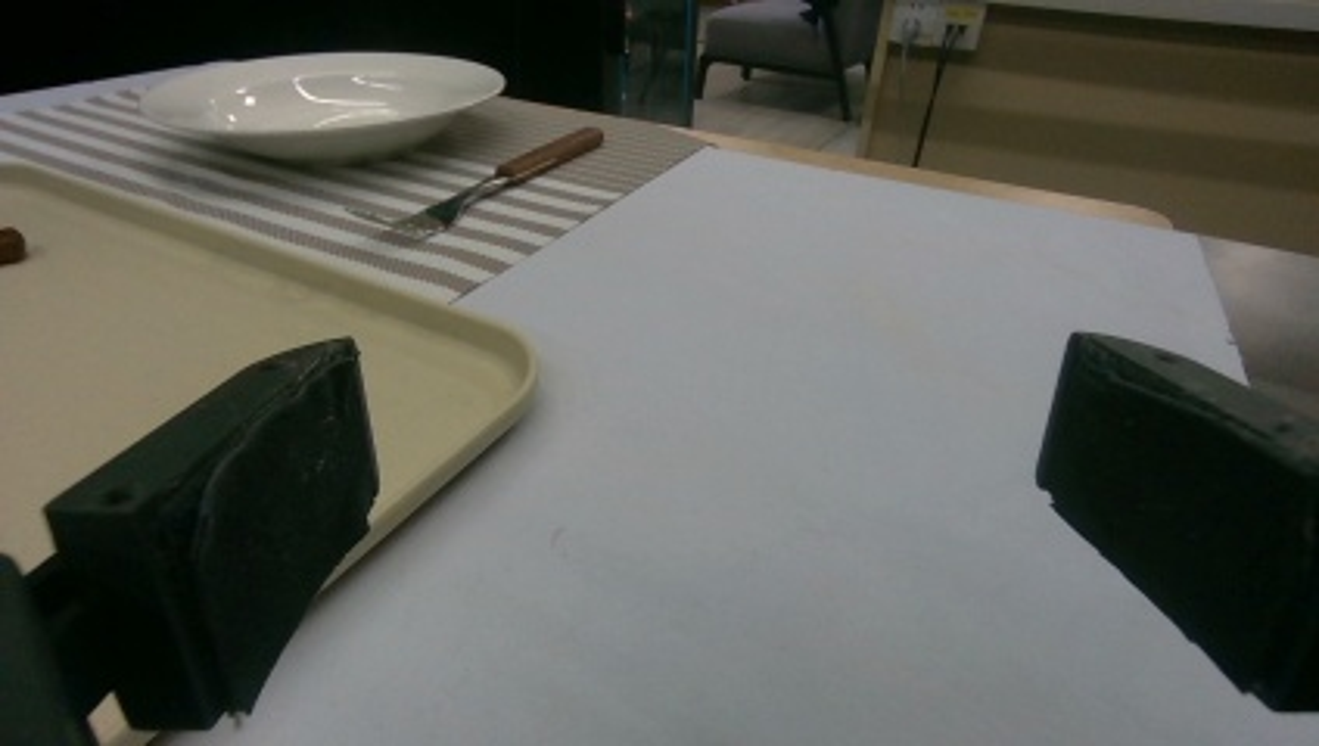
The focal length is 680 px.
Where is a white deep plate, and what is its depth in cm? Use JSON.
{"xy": [340, 107], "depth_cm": 48.5}
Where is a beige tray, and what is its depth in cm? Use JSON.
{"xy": [153, 299], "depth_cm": 26.9}
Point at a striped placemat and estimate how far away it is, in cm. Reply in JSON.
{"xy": [88, 138], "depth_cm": 43.8}
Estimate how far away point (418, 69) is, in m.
0.50
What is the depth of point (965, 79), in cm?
136.3
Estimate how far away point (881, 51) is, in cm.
141.4
